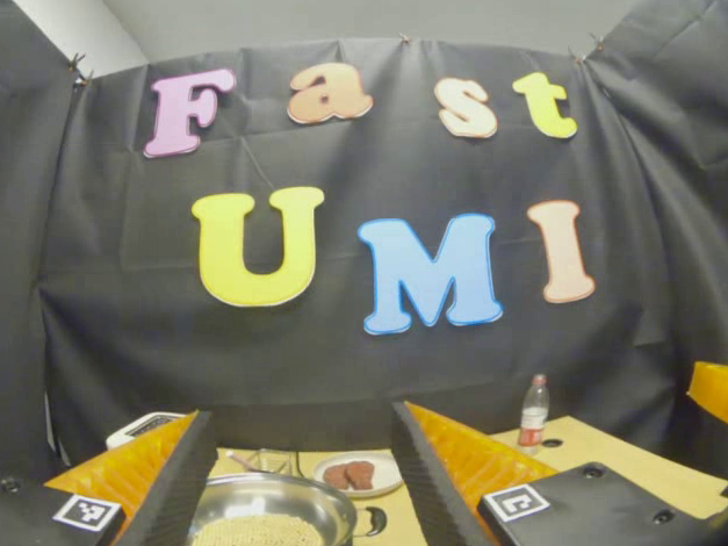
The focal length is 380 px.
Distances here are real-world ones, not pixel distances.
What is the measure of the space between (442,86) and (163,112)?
885mm

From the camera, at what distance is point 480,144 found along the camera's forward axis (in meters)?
0.991

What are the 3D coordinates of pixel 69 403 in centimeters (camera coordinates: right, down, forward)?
(-84.0, 47.1, 78.1)

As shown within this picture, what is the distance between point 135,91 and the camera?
930mm

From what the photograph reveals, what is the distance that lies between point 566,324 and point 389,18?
102.87 inches

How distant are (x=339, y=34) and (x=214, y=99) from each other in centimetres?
208.0

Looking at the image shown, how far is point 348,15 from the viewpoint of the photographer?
2.182 meters

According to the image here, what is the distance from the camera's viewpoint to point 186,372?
82.1cm

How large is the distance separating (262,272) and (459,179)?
0.600 m

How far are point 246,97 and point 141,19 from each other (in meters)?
2.556

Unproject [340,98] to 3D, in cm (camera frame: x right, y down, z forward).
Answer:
(-4.9, -58.5, 99.0)

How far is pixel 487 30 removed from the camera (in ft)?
7.025

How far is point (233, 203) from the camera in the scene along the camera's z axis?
900 millimetres

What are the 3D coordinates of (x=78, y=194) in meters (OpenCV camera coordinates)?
(-0.854, -0.265, 0.857)

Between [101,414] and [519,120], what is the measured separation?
5.207 ft

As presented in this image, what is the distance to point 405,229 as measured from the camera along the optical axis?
0.934 m

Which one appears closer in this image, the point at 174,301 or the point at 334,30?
the point at 174,301

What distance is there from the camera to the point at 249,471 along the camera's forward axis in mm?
648

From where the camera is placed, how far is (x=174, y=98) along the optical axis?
942mm

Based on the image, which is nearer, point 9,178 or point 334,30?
point 9,178
